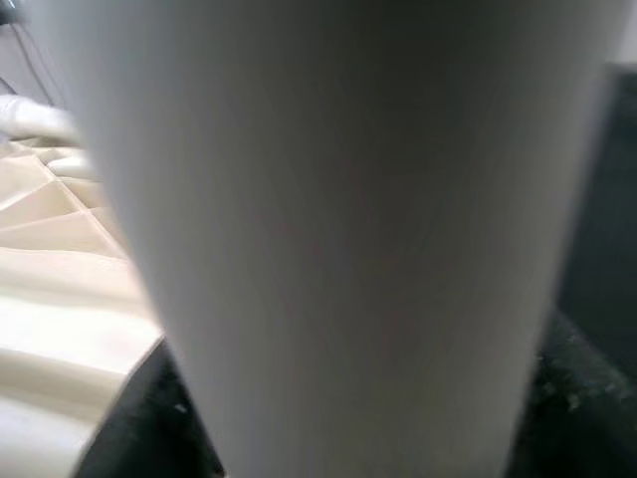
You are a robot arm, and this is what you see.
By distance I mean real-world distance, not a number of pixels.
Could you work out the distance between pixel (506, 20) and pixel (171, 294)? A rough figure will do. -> My estimate is 5 cm.
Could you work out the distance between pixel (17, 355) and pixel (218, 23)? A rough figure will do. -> My estimate is 21 cm.
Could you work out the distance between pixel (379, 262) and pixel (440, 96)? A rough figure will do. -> My estimate is 2 cm.
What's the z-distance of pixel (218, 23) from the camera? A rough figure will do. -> It's roughly 4 cm from the lens.
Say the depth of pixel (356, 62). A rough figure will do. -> Roughly 4 cm.
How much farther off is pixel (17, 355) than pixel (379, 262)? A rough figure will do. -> Pixel (17, 355) is 14 cm farther back.
